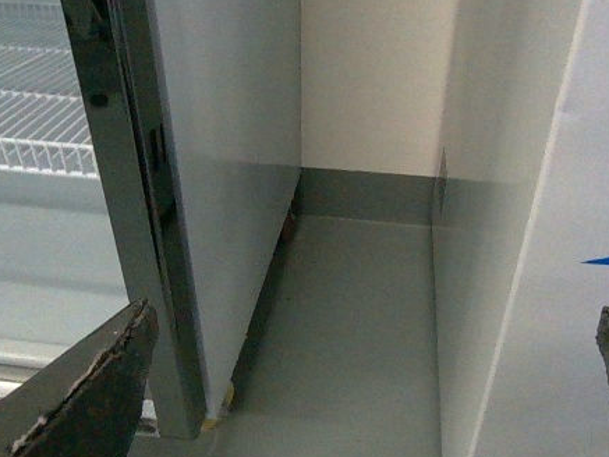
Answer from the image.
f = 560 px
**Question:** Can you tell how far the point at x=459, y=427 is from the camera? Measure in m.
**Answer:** 0.52m from the camera.

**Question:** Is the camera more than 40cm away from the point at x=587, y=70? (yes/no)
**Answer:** no

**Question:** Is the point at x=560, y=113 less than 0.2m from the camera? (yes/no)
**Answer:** no

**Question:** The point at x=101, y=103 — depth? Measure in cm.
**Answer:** Its depth is about 34cm.

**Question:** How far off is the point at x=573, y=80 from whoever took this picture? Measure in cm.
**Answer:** I'd say 26cm.

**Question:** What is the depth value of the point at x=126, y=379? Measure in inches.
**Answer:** Maybe 3in.

